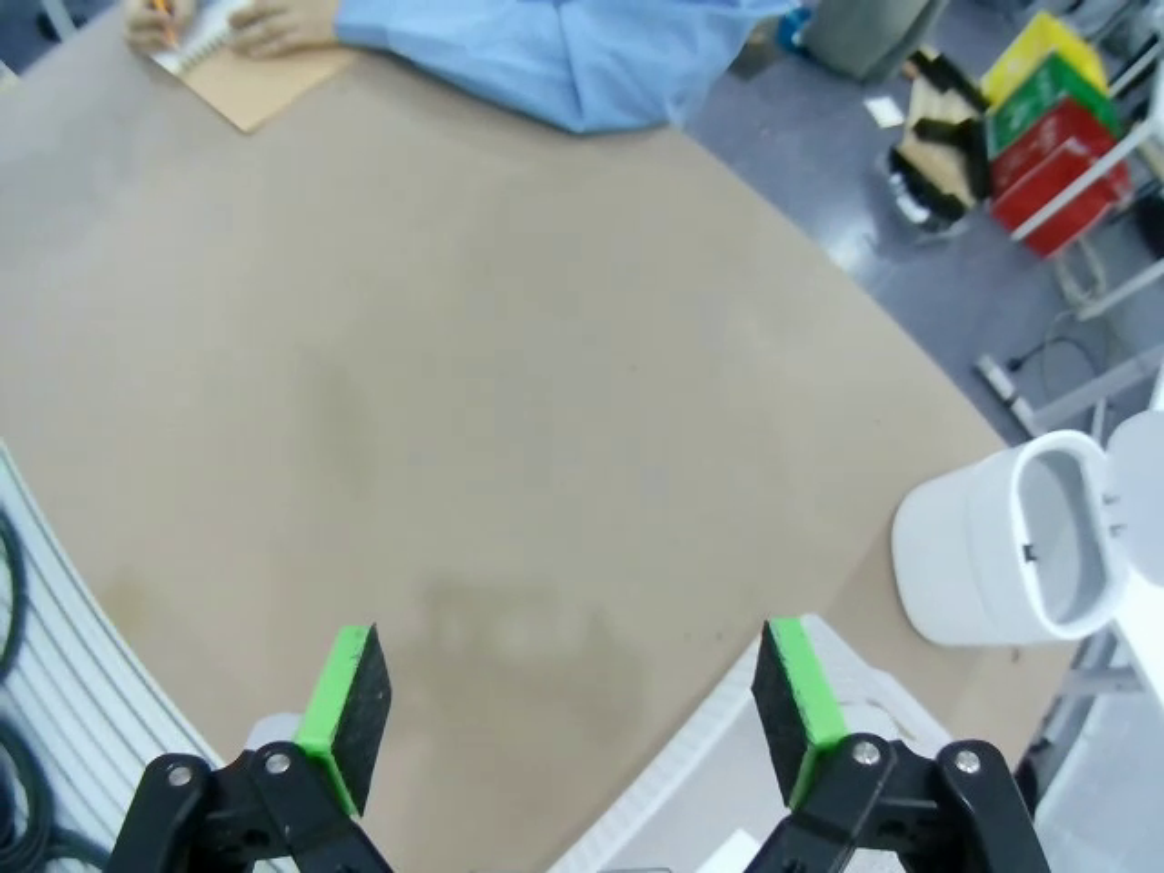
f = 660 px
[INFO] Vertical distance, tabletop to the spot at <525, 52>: 5.9 cm
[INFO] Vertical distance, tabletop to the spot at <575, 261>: 0.0 cm
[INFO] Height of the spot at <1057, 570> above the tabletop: 6.9 cm
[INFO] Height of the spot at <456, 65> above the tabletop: 4.5 cm
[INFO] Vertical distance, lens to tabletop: 42.3 cm
